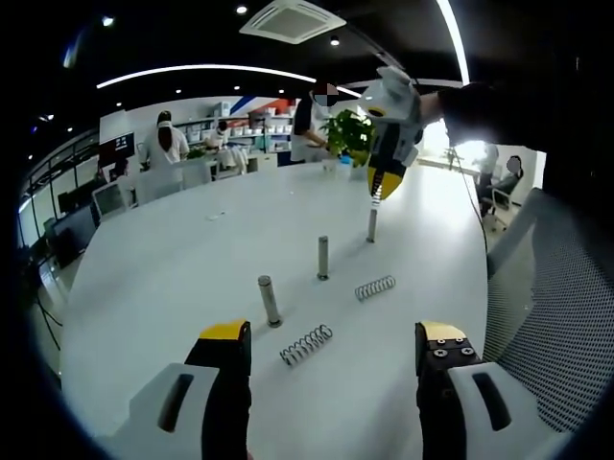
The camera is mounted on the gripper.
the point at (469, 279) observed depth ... 24 centimeters
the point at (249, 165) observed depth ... 254 centimeters
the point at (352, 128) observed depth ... 75 centimeters
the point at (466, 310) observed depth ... 19 centimeters
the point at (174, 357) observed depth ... 13 centimeters
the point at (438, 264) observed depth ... 28 centimeters
